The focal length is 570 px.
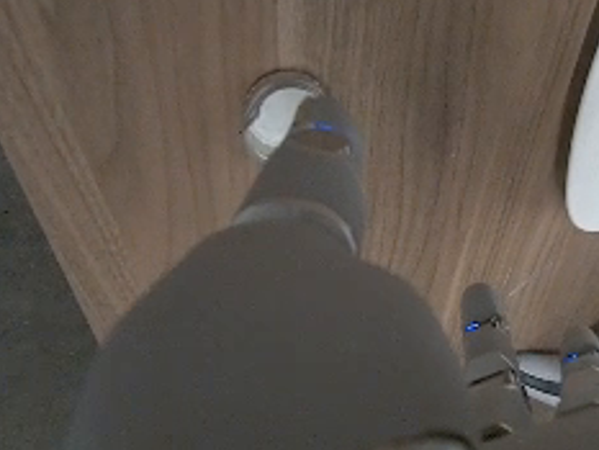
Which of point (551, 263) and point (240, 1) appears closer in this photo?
point (240, 1)

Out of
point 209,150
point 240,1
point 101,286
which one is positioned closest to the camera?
point 240,1

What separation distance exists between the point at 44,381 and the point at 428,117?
880 mm

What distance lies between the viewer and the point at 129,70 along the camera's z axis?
9.32 inches

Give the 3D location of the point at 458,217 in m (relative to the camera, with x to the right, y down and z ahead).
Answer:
(0.093, -0.004, 0.317)

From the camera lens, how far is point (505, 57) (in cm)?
24.6

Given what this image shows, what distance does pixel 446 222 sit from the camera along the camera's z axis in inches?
12.52

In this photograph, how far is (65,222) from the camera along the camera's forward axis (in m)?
0.286

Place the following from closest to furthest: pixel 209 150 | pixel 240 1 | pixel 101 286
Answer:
pixel 240 1 < pixel 209 150 < pixel 101 286

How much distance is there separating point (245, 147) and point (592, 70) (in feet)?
0.512

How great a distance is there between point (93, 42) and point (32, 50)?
0.020m

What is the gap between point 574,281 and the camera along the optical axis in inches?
15.02

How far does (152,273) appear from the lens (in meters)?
0.319

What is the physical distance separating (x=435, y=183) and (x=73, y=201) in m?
0.170

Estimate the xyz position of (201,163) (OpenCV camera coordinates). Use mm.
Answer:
(-40, -24, 271)

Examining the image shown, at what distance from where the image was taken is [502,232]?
33.1 cm

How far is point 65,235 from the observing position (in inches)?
11.47

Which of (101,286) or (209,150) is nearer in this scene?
(209,150)

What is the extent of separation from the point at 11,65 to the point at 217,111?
7.0 cm

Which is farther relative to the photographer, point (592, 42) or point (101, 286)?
point (101, 286)

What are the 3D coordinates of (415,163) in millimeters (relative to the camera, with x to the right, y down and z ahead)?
(60, -29, 285)

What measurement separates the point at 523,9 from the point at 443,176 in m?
0.088

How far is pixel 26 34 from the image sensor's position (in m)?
0.224
